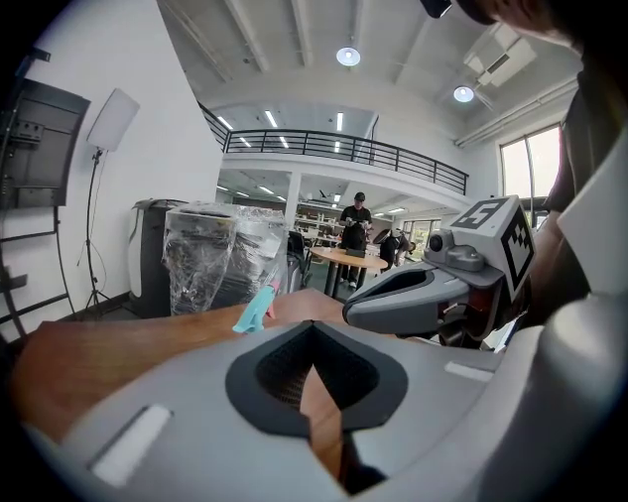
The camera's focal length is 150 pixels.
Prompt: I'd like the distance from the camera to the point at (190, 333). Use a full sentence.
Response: Along the camera's viewing axis, the point at (190, 333) is 0.27 meters out.

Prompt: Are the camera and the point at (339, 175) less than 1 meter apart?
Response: nope

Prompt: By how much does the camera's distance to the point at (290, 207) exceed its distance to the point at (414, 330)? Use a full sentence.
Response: Compared with the point at (414, 330), the point at (290, 207) is farther from the lens by 3.44 meters.

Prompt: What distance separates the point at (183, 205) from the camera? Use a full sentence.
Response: Relative to the camera, the point at (183, 205) sits at a depth of 0.56 meters.

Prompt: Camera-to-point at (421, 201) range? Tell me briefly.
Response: The point at (421, 201) sits 3.56 meters from the camera.

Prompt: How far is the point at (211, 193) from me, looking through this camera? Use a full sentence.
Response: From the viewpoint of this photo, the point at (211, 193) is 1.94 meters away.

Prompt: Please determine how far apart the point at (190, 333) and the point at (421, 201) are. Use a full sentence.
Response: Measured point to point, the point at (190, 333) and the point at (421, 201) are 4.91 meters apart.

